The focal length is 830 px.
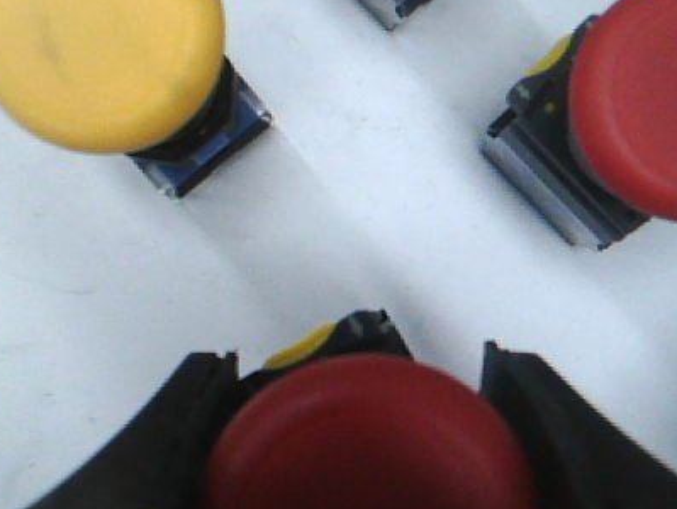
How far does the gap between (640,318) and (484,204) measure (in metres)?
0.046

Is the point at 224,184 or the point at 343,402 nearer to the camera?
the point at 343,402

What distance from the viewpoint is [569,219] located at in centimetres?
17.9

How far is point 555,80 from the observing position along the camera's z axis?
0.520ft

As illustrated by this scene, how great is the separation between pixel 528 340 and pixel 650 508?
0.118 metres

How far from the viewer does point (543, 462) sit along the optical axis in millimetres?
99

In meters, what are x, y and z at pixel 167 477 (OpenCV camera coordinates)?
(-0.018, 0.023, 0.088)

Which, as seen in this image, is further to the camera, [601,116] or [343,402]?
[601,116]

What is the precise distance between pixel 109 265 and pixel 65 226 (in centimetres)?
1.4

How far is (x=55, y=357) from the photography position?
0.198 meters

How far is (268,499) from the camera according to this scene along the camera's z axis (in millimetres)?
94

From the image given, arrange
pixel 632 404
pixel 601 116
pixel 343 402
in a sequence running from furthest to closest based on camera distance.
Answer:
pixel 632 404
pixel 601 116
pixel 343 402

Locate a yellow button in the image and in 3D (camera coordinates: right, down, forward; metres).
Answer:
[100, 27], at (-0.036, -0.034, 0.126)

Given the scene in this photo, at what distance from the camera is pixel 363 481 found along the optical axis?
3.69 inches

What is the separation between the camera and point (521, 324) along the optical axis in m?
0.198

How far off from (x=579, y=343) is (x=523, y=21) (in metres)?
0.078

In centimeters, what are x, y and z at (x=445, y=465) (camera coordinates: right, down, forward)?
(1.2, 2.3, 9.4)

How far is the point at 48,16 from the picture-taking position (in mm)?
126
